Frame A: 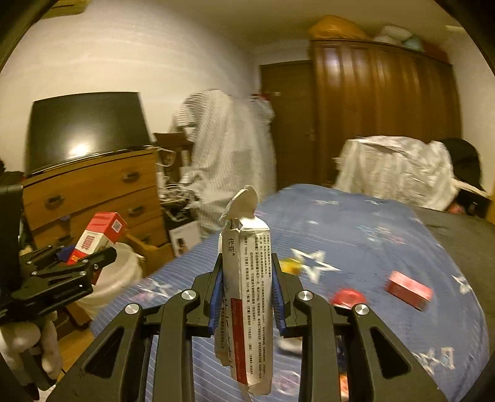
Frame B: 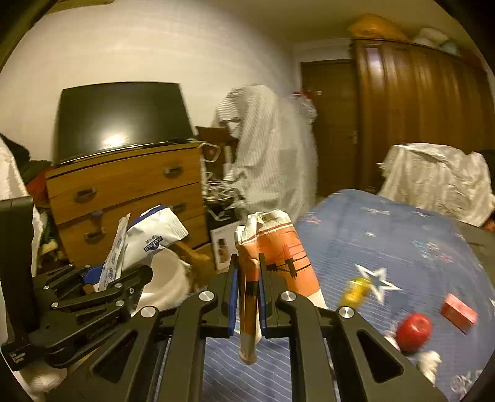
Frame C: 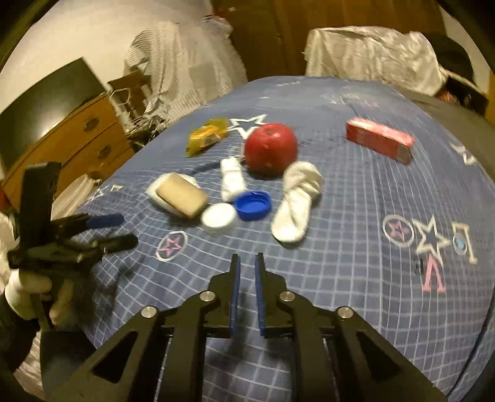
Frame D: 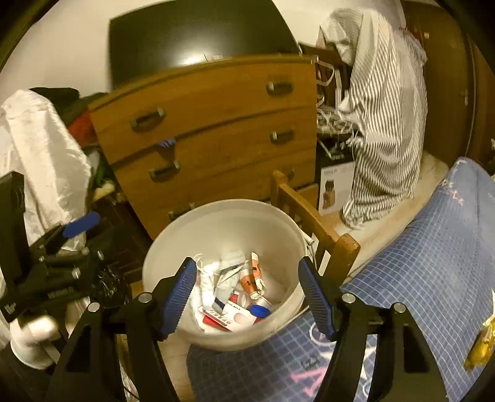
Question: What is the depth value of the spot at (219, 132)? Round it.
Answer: 54 centimetres.

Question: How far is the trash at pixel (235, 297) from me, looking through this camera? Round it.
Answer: 34 centimetres.

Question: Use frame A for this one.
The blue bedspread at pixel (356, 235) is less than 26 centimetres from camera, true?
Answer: Nope.

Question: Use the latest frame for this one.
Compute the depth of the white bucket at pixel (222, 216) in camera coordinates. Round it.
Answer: 34 centimetres.

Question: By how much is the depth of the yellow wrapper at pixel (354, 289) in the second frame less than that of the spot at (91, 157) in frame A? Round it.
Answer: 32 centimetres.

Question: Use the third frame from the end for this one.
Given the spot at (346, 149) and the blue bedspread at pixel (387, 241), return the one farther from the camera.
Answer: The spot at (346, 149).

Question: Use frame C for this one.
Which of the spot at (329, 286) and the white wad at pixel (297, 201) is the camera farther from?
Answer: The white wad at pixel (297, 201).

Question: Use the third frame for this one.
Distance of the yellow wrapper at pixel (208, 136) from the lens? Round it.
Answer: 34 centimetres.

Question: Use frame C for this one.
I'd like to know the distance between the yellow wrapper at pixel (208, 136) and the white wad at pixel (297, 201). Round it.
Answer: 24 centimetres.

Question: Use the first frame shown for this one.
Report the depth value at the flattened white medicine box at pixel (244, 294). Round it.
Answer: 9 centimetres.

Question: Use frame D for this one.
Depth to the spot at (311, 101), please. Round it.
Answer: 58 centimetres.

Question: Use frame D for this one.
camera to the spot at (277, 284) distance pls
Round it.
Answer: 35 centimetres.

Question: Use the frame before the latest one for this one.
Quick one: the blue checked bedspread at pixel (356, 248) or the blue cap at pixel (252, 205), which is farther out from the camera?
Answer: The blue cap.

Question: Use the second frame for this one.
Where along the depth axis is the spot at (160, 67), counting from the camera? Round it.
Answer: 91 centimetres.

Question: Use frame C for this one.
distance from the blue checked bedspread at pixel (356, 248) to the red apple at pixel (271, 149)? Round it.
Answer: 15 centimetres.

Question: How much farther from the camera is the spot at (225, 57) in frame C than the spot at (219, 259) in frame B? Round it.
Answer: 33 centimetres.

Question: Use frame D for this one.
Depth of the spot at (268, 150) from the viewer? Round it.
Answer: 64 centimetres.

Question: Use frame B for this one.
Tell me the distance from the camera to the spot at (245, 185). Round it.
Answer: 127 centimetres.

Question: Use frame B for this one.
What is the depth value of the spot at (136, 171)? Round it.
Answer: 68 centimetres.

